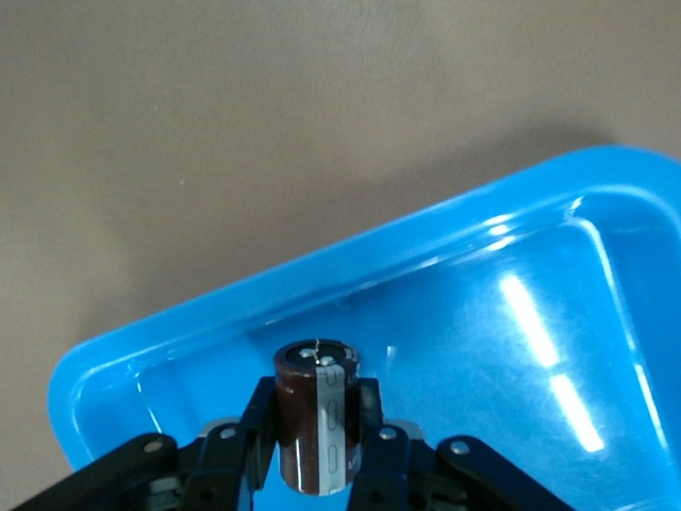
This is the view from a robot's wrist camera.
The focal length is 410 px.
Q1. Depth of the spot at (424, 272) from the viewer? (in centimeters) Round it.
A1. 17 centimetres

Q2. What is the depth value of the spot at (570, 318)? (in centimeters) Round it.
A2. 16 centimetres

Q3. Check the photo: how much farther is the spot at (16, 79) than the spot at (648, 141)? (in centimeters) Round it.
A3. 4 centimetres

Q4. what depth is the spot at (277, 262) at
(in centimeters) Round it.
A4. 18 centimetres

